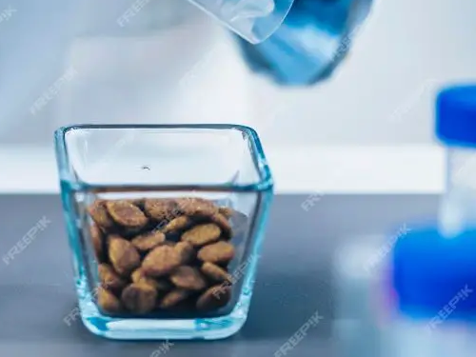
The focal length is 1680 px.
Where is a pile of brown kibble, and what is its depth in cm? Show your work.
Pixel: (163, 256)
Edges: (93, 247), (231, 262)
Apparent size = √((231 - 93)² + (262 - 247)²) = 139 px
Physical size ≈ 4.8 cm
Depth = focal length · physical size / apparent size = 1680 · 4.8 / 139 = 58.0 cm
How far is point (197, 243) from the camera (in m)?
0.575
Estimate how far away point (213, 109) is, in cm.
91.9
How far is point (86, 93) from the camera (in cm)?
90.5
